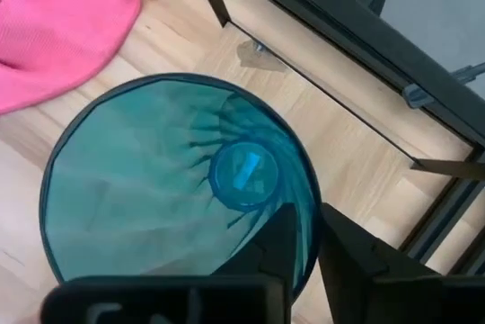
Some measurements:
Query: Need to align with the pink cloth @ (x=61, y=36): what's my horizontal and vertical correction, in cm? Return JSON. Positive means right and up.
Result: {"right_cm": -22.2, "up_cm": 7.3}
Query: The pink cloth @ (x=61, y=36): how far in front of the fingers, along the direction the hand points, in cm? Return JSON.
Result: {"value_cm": 20.8}
